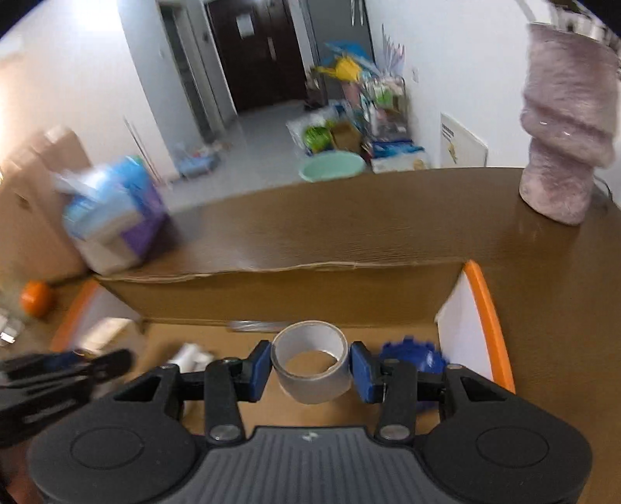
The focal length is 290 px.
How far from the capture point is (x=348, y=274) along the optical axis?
0.188m

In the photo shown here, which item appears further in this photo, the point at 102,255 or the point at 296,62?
the point at 296,62

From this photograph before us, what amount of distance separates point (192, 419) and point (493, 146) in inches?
39.14

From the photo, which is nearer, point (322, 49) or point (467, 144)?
point (467, 144)

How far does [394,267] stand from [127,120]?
9.315 ft

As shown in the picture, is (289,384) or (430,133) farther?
(430,133)

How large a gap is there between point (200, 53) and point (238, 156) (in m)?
1.834

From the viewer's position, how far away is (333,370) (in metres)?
0.125

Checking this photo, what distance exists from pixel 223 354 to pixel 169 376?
16.1 cm

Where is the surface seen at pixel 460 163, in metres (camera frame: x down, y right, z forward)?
(-0.464, 0.584, 0.969)

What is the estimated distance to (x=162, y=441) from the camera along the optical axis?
0.158ft

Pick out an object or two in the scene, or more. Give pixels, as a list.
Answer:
- grey tape roll (313, 366)

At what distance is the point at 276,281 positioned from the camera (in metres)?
0.203

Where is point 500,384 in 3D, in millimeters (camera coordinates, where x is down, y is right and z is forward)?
(50, 90, 110)

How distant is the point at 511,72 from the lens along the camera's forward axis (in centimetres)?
47.2

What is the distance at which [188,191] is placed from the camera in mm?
2417

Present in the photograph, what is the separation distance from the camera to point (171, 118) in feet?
7.441

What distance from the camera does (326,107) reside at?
2.428 m
